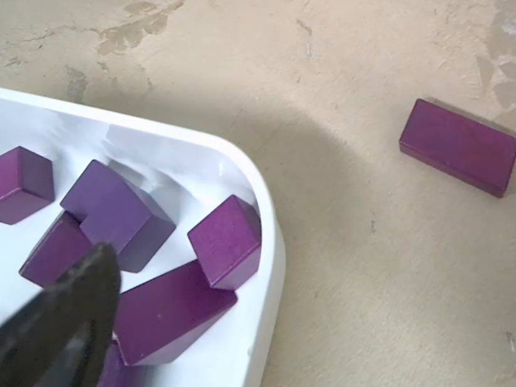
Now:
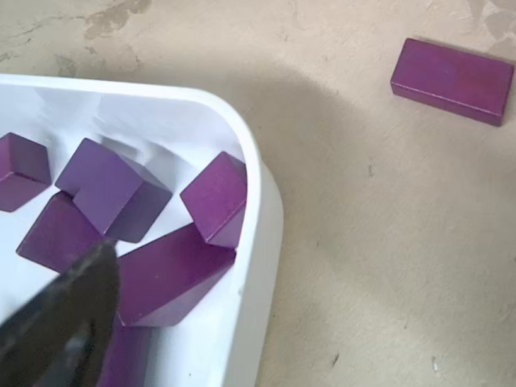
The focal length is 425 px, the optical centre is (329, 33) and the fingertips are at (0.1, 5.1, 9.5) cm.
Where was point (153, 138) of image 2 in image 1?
[161, 167]
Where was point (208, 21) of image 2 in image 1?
[222, 52]
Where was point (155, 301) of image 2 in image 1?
[156, 342]
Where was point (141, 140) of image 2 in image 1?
[148, 167]
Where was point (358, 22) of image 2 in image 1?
[370, 73]
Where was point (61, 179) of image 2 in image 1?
[67, 198]
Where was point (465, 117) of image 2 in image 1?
[469, 184]
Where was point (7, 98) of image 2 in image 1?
[20, 113]
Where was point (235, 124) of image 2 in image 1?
[249, 173]
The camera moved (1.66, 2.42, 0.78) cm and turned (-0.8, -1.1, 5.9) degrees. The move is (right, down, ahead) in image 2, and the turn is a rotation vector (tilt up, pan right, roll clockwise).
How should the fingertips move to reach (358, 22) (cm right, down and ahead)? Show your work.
Same point in image 1: (370, 73)
Lens distortion: small, but non-square pixels can throw off triangulation
Estimated depth ≈ 27.6 cm
Right of the camera = (x - centre x) · depth / focal length = (358 - 329) · 27.6 / 425 = 1.9 cm
Down from the camera = (y - centre y) · depth / focal length = (22 - 33) · 27.6 / 425 = -0.7 cm
From the fingertips = (right, down, depth) - fingertips = (1.9, -0.7, 27.6) - (0.1, 5.1, 9.5) = (1.8, -5.8, 18.1) cm
Would closing now pinch that exact spot? no
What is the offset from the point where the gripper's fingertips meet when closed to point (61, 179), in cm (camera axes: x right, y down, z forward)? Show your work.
Same point in image 1: (67, 198)
Lens distortion: small
Without the rotation = (67, 198) rotated by (0.8, 1.1, -5.9) degrees = (97, 215)
Parallax in x = 97 - 61 = 36 px
Pixels from centre = 97 - 329 = -232 px
Depth = (focal length · move right - pixels from centre · move ahead) / parallax = (425 · 1.66 - (-232) · 0.78) / 36 = (705.5 - (-180.96)) / 36 = 886.46 / 36 = 24.6 cm
Right of the camera ≈ -15.5 cm
Down from the camera ≈ 7.9 cm
From the fingertips = (right, down, depth) - fingertips = (-15.5, 7.9, 24.6) - (0.1, 5.1, 9.5) = (-15.6, 2.8, 15.1) cm
Would closing now pinch that exact spot? no
